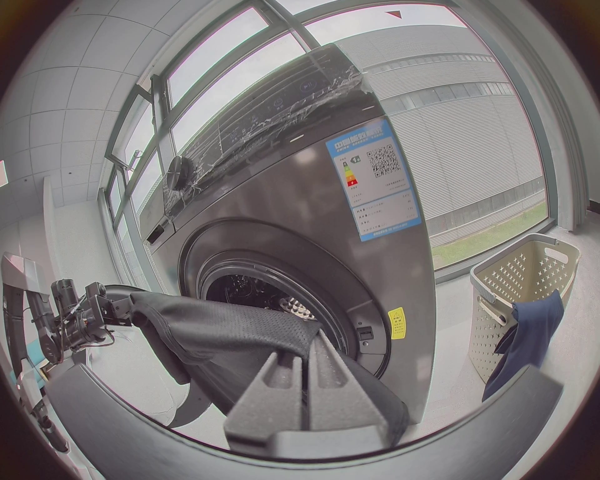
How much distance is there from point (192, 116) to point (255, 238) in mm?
1641

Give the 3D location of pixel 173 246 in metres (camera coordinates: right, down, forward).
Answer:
(-0.269, 0.015, 0.289)

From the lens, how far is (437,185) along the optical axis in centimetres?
71.4

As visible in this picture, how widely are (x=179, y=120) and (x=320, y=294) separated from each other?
1.929 metres

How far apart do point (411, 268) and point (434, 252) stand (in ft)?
3.072

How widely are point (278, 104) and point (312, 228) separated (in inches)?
5.69

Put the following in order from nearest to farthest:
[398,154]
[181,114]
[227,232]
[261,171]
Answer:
[398,154] → [261,171] → [227,232] → [181,114]

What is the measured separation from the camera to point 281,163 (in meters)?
0.169

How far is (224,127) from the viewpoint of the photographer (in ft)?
0.587

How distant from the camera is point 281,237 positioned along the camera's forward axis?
0.201m

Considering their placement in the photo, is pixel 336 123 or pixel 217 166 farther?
pixel 217 166

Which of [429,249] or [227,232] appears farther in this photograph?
[227,232]

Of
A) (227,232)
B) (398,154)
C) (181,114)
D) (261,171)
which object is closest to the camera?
(398,154)

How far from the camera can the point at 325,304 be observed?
0.210 m

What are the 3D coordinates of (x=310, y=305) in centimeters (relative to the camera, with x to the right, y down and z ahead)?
(1.4, 9.1, 21.3)

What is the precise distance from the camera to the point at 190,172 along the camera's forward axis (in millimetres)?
212

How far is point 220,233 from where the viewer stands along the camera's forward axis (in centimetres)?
23.5

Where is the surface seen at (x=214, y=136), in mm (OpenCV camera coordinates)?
(-121, -144, 187)

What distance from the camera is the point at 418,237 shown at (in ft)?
0.472

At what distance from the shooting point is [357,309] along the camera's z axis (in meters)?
0.195

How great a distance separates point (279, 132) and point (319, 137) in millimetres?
44

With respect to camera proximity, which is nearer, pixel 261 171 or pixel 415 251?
pixel 415 251

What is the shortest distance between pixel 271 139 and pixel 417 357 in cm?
35.5
